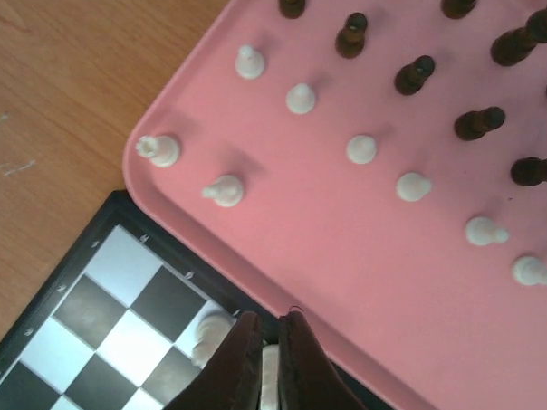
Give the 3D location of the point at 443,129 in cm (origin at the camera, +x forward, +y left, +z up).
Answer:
(19.7, -9.4, 4.2)

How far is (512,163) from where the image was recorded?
0.643 ft

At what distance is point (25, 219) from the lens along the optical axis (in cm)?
21.1

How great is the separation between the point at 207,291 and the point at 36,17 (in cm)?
19.0

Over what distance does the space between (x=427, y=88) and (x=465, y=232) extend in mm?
83

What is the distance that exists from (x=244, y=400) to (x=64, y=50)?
8.82 inches

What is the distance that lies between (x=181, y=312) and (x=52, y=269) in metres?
0.088

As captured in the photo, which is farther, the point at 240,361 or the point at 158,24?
the point at 158,24

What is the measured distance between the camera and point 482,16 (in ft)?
0.638

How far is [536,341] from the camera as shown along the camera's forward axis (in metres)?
0.198

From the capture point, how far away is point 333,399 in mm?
54

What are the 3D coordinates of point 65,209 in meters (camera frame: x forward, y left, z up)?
(0.210, 0.124, -0.003)

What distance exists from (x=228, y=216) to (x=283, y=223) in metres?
0.032

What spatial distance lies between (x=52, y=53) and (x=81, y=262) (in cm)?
12.4

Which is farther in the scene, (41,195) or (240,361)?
(41,195)

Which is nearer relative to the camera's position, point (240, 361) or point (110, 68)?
point (240, 361)

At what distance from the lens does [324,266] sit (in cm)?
20.2

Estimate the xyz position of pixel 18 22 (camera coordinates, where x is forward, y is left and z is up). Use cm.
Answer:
(20.8, 15.1, 10.8)

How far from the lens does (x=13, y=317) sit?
21.3 cm

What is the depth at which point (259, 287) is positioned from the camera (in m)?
0.196

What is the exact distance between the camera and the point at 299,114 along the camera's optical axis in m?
0.199
